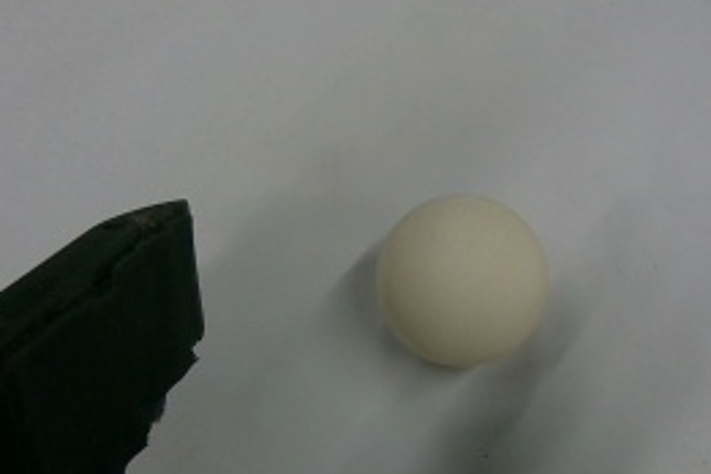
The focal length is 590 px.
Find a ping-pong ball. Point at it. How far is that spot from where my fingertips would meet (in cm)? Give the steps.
Where the fingertips would meet: pixel (483, 244), depth ≈ 11.4 cm
Ping-pong ball: pixel (464, 279), depth ≈ 12.5 cm
Forward = object depth - fingertip depth = 12.5 - 11.4 = 1.1 cm
Right of the fingertips ≈ -0.3 cm
Down from the fingertips ≈ 0.8 cm
Total distance = √(forward² + right² + down²) = √(1.1² + (-0.3)² + 0.8²) = 1.4 cm
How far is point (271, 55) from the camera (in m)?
0.200
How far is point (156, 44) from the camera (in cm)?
20.2
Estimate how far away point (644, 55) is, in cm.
20.2
